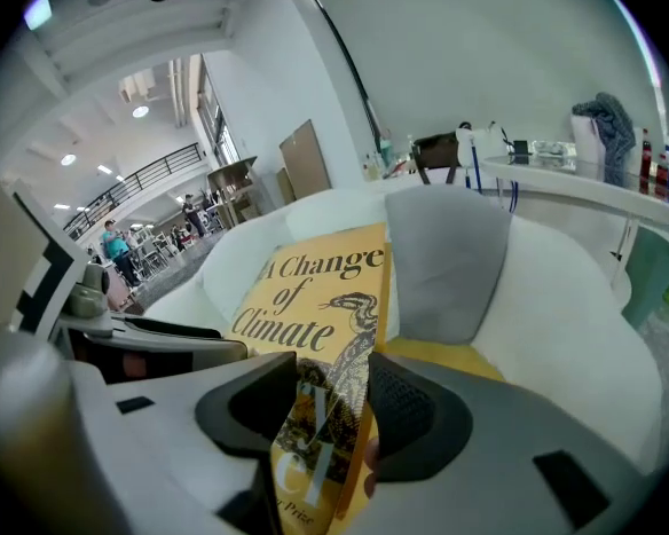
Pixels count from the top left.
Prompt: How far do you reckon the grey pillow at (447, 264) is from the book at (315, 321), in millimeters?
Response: Approximately 263 mm

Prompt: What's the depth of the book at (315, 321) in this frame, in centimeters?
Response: Approximately 12.2 cm

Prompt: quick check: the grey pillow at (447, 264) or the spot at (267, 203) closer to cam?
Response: The grey pillow at (447, 264)

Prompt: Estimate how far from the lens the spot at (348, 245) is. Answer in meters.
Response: Approximately 0.154 m

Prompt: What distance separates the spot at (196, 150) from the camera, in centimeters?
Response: Approximately 455.5 cm

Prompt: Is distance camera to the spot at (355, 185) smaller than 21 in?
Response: No

